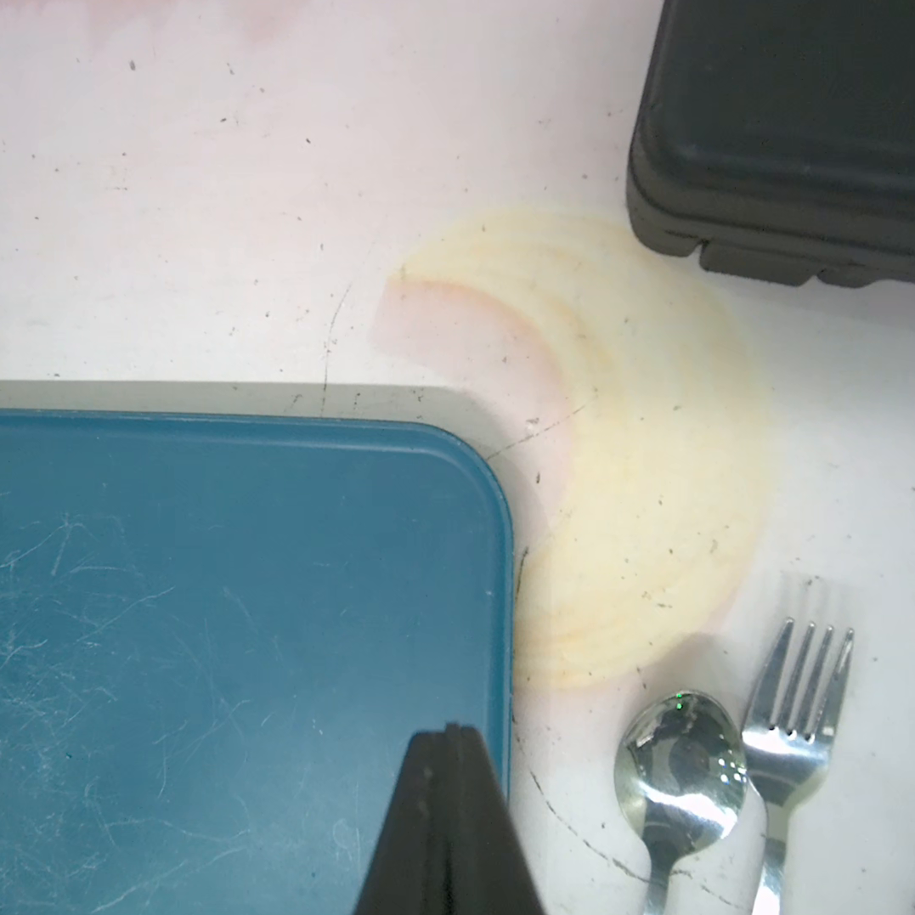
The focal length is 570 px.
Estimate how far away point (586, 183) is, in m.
0.19
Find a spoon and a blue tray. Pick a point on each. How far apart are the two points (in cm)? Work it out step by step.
Spoon: at (681, 761), depth ~ 16.0 cm
Blue tray: at (98, 645), depth ~ 23.1 cm
Gap across the image ~ 20.6 cm
Depth gap = 23.1 - 16.0 = 7.1 cm
Total distance = sqrt(gap across the image**2 + depth gap**2) = sqrt(20.6**2 + 7.1**2) = 21.8 cm
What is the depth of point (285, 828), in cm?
20.9
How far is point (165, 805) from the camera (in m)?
0.22
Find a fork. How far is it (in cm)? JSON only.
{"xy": [789, 730], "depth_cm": 16.9}
